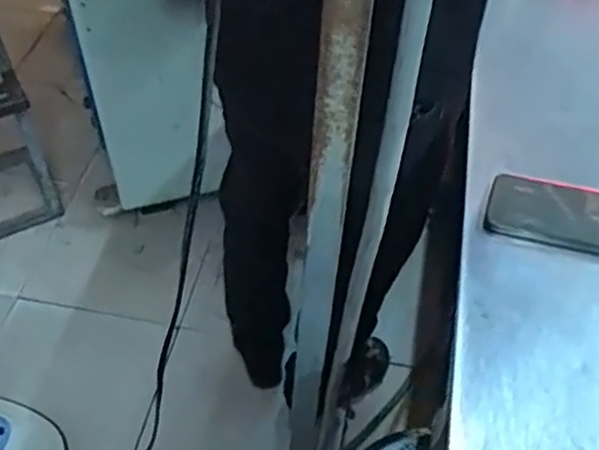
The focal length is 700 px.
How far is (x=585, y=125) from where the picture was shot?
3.196 feet

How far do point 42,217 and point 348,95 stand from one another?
146.8cm

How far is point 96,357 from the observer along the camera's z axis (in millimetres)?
1496

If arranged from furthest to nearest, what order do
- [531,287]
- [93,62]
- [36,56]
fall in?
1. [36,56]
2. [93,62]
3. [531,287]

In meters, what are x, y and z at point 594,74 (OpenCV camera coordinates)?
(0.386, -0.193, 1.005)

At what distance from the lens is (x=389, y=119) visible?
0.51 metres

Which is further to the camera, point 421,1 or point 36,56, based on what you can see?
point 36,56

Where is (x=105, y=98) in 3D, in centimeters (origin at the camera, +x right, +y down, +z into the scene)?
(-40.6, -25.7, 146.2)

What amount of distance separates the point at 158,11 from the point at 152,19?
0.74 inches

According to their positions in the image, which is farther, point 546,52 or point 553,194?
point 546,52

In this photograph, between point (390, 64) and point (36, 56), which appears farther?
point (36, 56)

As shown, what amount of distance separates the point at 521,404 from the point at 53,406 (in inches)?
45.24

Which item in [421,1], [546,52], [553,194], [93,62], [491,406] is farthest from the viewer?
[93,62]

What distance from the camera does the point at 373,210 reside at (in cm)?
57.0

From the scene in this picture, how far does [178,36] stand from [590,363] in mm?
1106

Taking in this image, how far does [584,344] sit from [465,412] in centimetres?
13.3

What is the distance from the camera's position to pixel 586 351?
0.62 metres

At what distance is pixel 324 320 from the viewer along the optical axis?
0.71m

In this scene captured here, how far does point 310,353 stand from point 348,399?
75.8cm

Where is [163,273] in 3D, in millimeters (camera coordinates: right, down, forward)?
(-358, 130, 1800)

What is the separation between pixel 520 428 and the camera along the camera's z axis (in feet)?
1.86

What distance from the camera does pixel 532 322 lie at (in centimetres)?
64.0

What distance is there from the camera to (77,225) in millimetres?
1764
